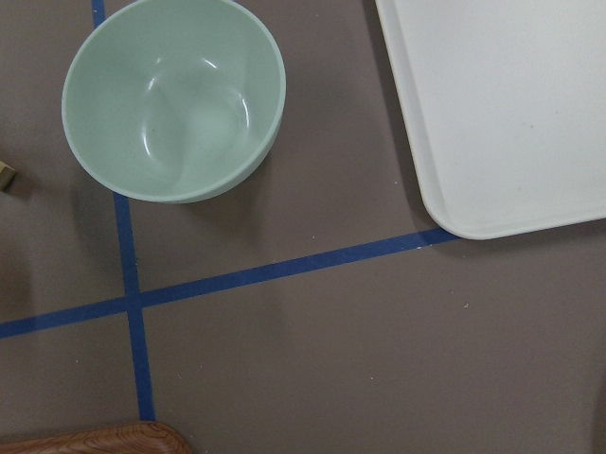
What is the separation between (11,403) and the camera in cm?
28.6

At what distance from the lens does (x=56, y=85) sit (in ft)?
1.083

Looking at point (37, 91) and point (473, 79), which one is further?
point (37, 91)

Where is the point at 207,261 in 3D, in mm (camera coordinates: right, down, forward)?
(-63, 22, 293)

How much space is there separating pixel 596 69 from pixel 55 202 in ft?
1.254

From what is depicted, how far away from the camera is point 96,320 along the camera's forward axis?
0.292 meters

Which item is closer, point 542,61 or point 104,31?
point 104,31

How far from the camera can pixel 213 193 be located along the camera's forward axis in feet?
0.823

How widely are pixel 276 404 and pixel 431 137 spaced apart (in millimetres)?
198

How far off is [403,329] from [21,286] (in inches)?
10.21

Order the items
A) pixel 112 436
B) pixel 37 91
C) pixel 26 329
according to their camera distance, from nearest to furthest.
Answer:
1. pixel 112 436
2. pixel 26 329
3. pixel 37 91

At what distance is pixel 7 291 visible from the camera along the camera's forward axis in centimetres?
30.2

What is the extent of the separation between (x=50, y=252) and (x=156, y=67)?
14.7cm

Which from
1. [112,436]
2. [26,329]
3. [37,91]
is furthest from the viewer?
[37,91]

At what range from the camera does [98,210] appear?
30.7cm

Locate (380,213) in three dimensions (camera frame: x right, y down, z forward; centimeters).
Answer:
(5.1, -1.0, 28.8)

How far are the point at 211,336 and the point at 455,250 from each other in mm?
166

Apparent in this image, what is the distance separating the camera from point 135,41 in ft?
0.929

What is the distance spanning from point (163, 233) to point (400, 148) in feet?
0.558

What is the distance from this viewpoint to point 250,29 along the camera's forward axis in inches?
10.45

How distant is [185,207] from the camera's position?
302 mm

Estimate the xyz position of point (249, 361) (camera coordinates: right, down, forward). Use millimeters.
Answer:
(-34, 84, 278)
